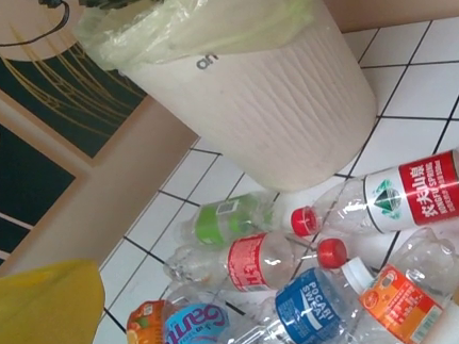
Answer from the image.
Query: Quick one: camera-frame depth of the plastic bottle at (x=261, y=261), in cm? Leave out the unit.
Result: 43.9
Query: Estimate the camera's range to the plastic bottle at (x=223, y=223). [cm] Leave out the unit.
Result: 52.1
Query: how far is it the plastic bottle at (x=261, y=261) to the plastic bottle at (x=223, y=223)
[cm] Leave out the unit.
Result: 10.0
